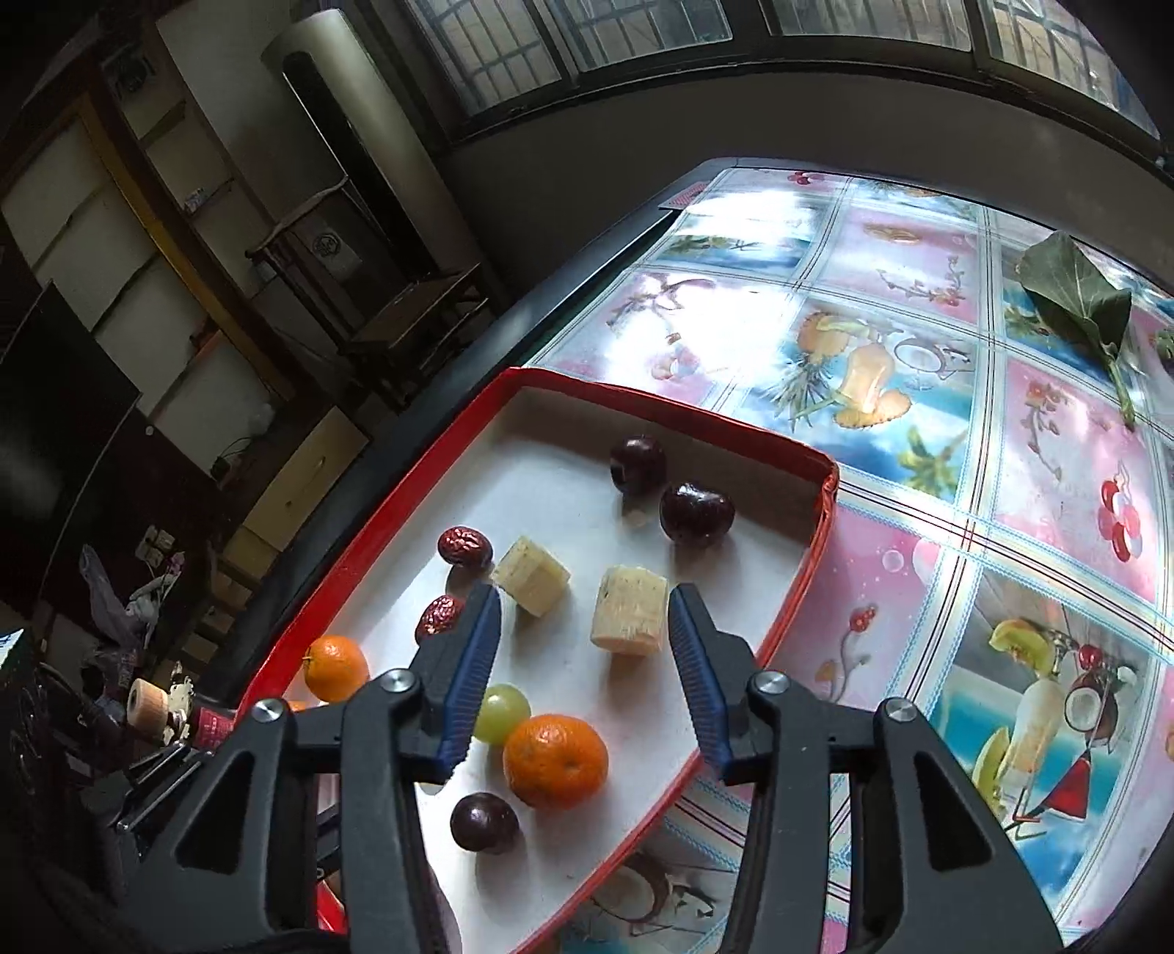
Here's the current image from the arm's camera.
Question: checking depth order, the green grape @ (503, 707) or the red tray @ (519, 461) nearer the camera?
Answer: the green grape

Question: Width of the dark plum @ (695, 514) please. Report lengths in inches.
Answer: about 1.2 inches

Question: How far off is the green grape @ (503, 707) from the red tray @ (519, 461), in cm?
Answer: about 14.3 centimetres

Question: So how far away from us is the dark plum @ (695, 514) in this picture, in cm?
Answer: about 17.4 centimetres

